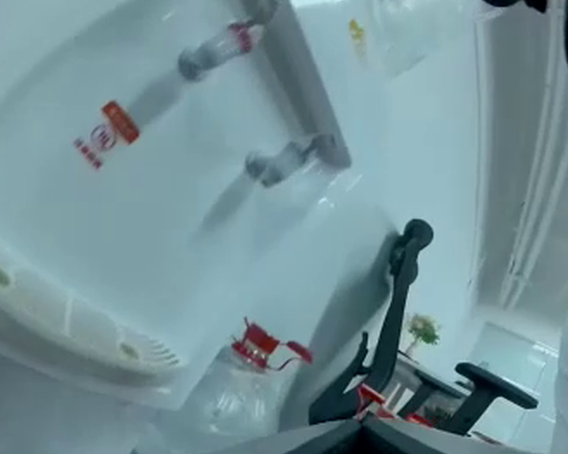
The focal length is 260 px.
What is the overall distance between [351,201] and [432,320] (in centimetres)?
96.1

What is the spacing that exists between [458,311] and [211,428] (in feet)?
9.66

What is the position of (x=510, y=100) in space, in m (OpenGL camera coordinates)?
(1.569, 1.062, -1.444)

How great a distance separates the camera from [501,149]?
1.71 metres

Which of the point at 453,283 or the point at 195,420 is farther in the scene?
the point at 453,283

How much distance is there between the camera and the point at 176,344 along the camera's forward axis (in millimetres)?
249

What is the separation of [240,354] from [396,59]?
621 mm

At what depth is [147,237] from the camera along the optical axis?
0.23 metres

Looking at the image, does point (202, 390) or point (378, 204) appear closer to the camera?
point (202, 390)

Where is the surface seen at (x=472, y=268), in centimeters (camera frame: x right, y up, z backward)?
(194.1, -36.9, -222.4)

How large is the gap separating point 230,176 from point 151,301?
0.14 m

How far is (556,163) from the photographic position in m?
1.47

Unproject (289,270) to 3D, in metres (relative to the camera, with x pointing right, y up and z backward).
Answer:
(0.012, -0.117, -0.719)

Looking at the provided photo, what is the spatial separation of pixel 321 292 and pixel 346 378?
0.29 meters

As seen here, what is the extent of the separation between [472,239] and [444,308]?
2.228ft

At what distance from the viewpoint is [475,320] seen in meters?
3.15

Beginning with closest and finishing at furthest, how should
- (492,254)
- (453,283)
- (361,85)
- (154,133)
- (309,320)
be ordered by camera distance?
(154,133), (361,85), (309,320), (453,283), (492,254)

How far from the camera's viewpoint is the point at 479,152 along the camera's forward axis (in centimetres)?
146.6

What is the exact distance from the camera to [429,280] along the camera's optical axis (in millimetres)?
1449

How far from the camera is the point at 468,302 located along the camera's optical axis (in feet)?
8.57

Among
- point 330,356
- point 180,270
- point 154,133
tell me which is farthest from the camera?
point 330,356

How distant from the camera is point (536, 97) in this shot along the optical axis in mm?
1325

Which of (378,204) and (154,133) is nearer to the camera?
(154,133)
